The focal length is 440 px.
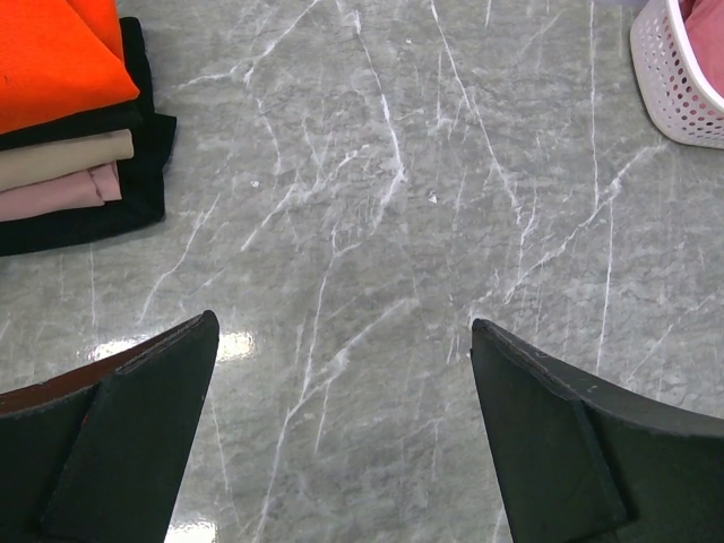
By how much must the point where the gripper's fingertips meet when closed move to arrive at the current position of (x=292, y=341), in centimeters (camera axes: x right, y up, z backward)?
(-5.3, -4.0, -23.5)

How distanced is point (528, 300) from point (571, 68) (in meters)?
0.31

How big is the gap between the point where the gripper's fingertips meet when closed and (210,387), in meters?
0.25

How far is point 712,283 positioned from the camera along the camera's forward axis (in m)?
0.51

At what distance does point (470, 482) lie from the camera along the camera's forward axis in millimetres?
386

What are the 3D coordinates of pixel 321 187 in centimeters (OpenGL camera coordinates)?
(-3.7, 8.4, -42.9)

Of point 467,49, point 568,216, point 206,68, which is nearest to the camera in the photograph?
point 206,68

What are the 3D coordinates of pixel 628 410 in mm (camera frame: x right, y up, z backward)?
(45, -23, -74)

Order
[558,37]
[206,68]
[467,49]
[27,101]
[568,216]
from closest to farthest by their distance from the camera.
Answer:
[27,101] < [206,68] < [568,216] < [467,49] < [558,37]

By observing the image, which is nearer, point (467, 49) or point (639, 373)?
point (639, 373)

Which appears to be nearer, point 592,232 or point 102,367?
point 102,367

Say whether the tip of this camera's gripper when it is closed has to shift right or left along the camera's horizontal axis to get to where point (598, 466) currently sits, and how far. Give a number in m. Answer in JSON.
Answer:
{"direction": "right", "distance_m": 0.044}

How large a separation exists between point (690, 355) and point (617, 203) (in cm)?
18.3

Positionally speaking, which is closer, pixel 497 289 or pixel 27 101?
pixel 27 101

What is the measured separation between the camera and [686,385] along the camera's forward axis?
46.1cm

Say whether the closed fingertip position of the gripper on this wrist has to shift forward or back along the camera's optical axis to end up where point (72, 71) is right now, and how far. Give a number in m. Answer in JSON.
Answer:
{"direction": "forward", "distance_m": 0.106}

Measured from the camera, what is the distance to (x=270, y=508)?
34.7cm

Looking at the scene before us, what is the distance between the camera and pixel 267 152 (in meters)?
0.43

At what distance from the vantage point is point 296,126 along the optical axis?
44.1 cm

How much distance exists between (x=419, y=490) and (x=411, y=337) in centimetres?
13.0

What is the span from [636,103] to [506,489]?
0.60m

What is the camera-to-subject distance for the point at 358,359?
393 millimetres

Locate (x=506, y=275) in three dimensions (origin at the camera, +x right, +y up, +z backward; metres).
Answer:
(0.148, -0.001, -0.448)

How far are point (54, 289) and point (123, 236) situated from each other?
0.07 meters

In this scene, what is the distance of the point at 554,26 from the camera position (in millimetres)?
557

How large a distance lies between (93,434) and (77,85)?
252 millimetres

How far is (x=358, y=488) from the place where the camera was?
36.5 centimetres
